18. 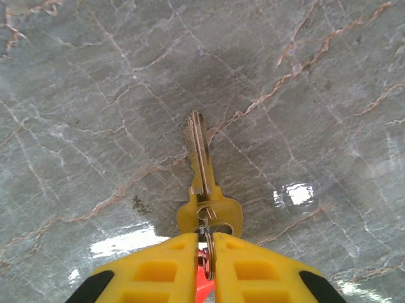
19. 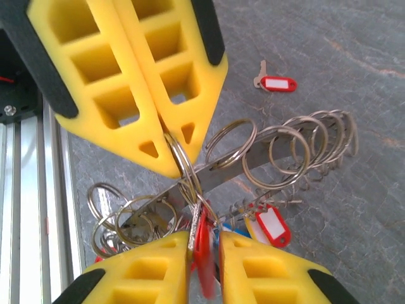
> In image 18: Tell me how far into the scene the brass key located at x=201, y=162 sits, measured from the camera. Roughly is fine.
0.09 metres
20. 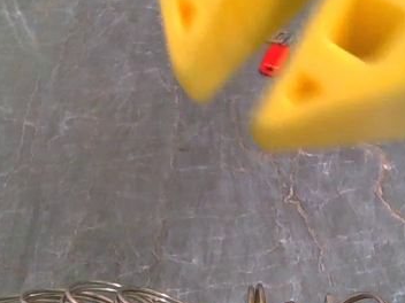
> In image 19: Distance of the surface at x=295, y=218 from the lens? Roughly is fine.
0.25 metres
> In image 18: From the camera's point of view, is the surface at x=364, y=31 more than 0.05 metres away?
yes
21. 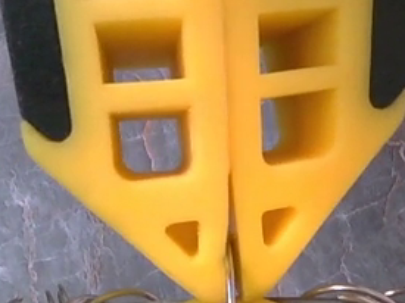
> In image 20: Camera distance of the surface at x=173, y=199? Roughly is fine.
0.32 metres
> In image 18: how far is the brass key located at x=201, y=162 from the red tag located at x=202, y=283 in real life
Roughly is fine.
0.05 metres
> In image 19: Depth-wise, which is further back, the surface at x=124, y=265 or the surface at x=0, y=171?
the surface at x=0, y=171
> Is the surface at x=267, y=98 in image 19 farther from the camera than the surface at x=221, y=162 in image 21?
yes
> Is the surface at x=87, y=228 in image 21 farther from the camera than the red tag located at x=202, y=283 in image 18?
yes
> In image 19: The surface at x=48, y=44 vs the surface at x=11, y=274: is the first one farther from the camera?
no
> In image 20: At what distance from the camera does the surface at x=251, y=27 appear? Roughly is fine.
0.10 metres
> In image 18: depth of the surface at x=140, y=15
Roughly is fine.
0.08 metres
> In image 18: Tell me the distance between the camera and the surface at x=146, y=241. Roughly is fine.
0.10 metres
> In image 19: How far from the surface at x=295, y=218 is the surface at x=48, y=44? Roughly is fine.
0.25 metres
